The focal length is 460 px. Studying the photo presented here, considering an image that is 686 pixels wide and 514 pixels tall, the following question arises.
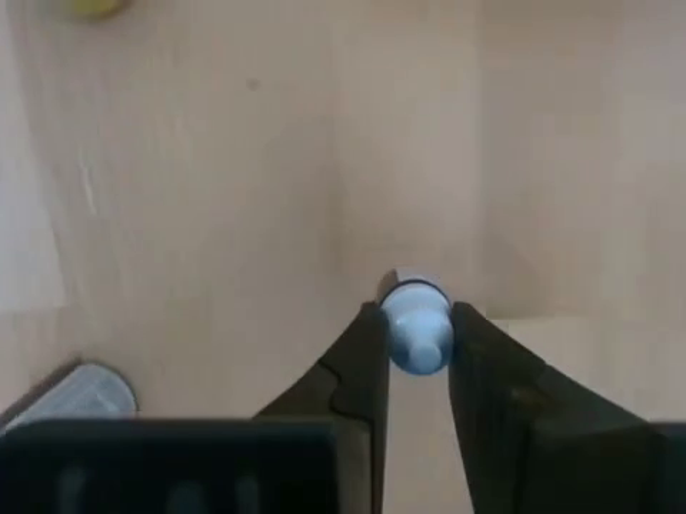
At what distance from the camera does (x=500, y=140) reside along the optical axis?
0.156 meters

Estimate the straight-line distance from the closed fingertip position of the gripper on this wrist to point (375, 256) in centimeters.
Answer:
5.9

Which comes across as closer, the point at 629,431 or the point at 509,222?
the point at 629,431

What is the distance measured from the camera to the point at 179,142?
0.505 ft

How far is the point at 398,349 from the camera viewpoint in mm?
95

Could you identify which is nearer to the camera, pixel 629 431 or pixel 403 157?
pixel 629 431

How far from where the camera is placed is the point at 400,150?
0.512 ft

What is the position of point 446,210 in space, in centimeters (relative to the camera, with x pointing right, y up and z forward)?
(3.6, 1.6, 16.1)

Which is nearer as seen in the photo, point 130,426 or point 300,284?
point 130,426

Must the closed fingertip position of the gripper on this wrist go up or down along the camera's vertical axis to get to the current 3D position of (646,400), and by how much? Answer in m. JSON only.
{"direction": "down", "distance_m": 0.039}

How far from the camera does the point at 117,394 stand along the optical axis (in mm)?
167

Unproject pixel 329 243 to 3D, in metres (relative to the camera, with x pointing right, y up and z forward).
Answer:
(-0.004, 0.005, 0.162)

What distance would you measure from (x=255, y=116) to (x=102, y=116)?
48 millimetres

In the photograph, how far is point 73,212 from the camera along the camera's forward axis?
158mm

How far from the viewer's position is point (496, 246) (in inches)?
6.44

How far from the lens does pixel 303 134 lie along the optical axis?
0.154 m

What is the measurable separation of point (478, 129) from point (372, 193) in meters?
0.042

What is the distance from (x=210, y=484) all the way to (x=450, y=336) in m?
0.067

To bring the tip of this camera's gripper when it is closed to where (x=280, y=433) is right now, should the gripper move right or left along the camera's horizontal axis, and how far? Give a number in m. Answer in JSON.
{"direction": "left", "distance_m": 0.022}

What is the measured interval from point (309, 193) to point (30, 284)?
9.9 cm

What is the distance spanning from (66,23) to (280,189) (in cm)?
8.0

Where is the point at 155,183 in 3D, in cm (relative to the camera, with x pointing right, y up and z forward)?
(-6.1, 2.4, 15.6)

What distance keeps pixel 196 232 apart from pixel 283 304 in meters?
0.038

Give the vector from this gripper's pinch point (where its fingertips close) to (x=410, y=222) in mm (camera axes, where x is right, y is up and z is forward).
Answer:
(6, 31, 53)

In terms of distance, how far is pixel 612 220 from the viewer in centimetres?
16.3
